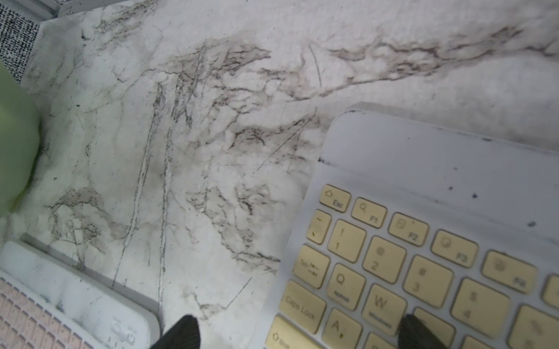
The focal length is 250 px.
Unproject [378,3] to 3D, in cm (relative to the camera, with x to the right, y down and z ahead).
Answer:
(5.0, -8.0, 12.8)

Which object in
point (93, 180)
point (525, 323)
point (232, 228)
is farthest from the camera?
point (93, 180)

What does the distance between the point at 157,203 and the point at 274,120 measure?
0.326ft

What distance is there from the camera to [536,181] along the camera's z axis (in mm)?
81

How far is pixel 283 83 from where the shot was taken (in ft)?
0.485

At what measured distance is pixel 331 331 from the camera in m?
0.103

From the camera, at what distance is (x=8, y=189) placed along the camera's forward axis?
0.284 m

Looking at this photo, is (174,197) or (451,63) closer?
(451,63)

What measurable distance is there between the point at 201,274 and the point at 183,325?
0.207 ft

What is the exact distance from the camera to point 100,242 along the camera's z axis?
205 millimetres

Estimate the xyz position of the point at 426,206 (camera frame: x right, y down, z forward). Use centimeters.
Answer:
(5.9, 1.2, 9.7)

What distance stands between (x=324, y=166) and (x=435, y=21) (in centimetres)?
7.8

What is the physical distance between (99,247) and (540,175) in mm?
264

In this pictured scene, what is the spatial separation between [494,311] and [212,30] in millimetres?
215

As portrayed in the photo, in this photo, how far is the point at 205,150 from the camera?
16.9cm

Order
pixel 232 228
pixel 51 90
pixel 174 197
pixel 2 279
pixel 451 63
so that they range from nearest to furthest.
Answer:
pixel 451 63
pixel 232 228
pixel 174 197
pixel 2 279
pixel 51 90

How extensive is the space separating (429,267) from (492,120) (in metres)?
0.058

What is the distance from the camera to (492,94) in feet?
0.308

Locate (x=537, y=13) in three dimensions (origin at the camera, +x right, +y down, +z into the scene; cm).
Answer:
(9.9, -5.7, 9.2)

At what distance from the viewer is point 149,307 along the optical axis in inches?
6.47

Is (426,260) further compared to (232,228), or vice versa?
(232,228)

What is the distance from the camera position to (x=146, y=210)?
0.185 m

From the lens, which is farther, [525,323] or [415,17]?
[415,17]
